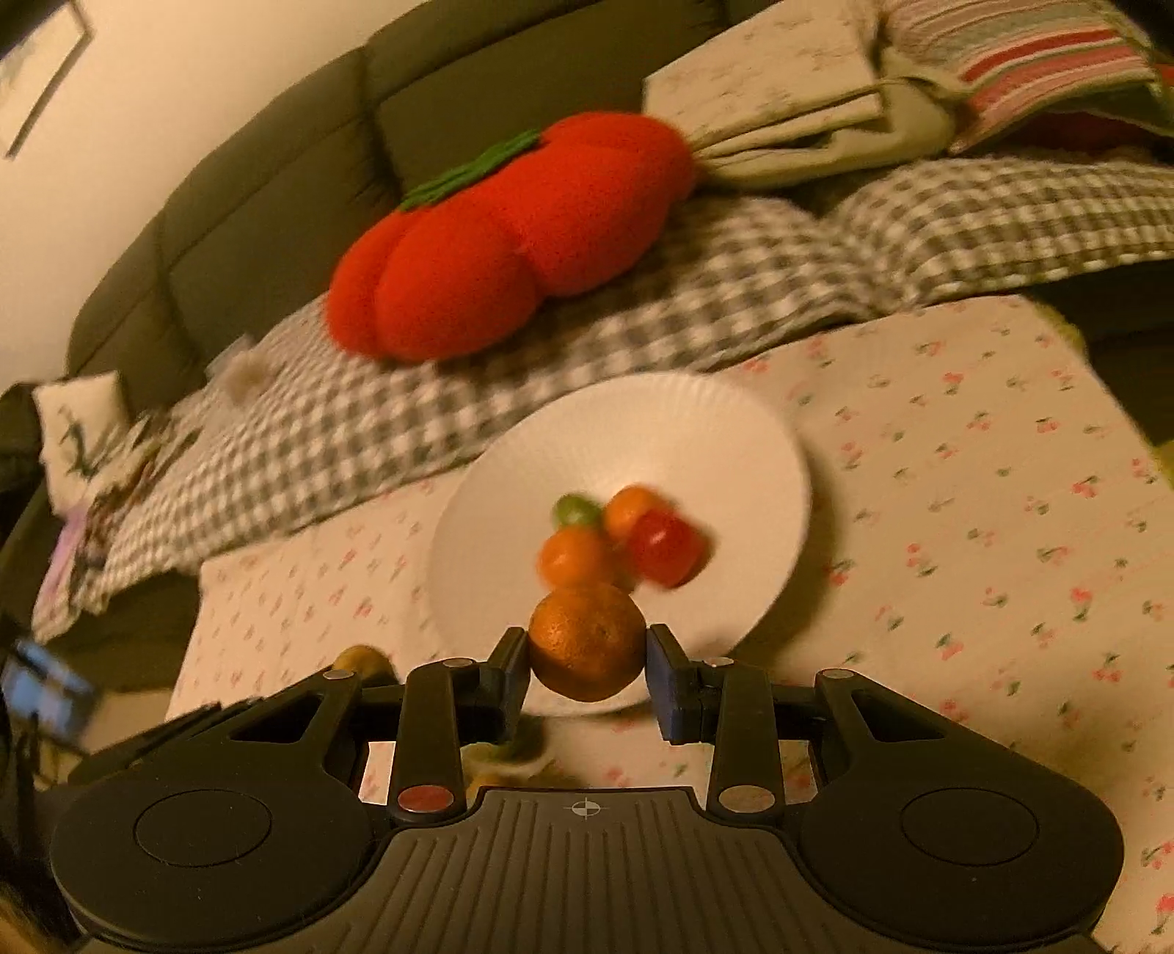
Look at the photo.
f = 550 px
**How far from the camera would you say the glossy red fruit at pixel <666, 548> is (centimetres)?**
about 25cm

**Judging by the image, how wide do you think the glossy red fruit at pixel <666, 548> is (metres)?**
about 0.04m

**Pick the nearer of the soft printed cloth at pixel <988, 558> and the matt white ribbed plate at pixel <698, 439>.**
the soft printed cloth

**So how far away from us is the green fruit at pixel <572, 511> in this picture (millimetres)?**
about 308mm

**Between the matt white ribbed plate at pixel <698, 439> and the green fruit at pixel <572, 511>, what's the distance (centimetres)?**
about 8cm

